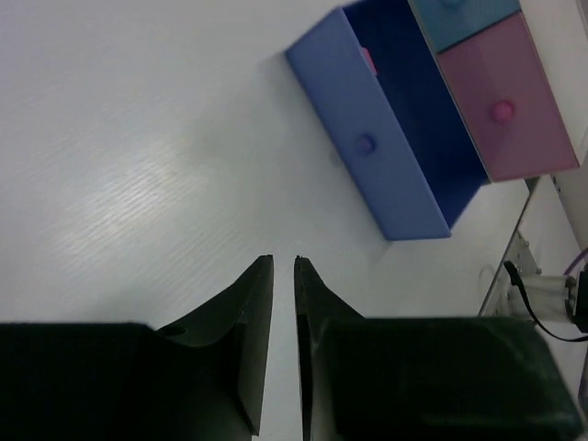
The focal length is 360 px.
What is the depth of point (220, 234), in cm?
27.7
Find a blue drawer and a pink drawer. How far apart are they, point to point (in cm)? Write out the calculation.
Blue drawer: pixel (367, 138), depth ≈ 33.1 cm
Pink drawer: pixel (501, 101), depth ≈ 34.1 cm
Difference in the image plane ≈ 13.5 cm
Depth difference = 34.1 − 33.1 = 1.0 cm
Total distance = √(difference in the image plane² + depth difference²) = √(13.5² + 1.0²) = 13.5 cm
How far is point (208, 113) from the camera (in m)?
0.28
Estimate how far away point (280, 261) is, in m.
0.31
